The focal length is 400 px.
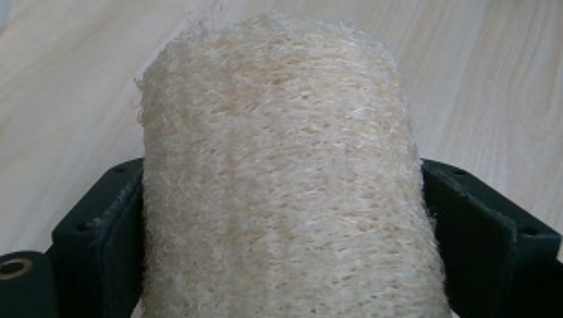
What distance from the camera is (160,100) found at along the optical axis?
0.210 feet

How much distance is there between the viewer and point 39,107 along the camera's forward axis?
0.483 ft

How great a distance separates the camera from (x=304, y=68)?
2.39 inches

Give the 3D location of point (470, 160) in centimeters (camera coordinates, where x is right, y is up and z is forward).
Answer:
(7.7, -0.1, 17.0)

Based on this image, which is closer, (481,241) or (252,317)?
(252,317)

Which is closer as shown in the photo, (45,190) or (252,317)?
(252,317)

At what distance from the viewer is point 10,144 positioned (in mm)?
139

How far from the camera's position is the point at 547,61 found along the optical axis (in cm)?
20.1

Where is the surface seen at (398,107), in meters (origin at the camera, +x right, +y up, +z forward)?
(0.019, 0.009, 0.069)

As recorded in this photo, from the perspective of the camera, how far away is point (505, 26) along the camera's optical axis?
207 millimetres

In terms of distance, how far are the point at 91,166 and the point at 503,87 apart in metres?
0.180

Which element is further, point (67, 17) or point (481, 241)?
point (67, 17)

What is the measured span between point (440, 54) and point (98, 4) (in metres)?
0.159

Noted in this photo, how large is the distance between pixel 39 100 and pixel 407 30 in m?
0.166

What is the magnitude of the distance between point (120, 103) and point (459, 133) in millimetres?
140

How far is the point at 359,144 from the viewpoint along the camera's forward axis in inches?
2.36

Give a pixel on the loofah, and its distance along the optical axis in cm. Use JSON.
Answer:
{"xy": [282, 215], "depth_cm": 5.4}

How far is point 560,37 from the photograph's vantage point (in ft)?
0.687
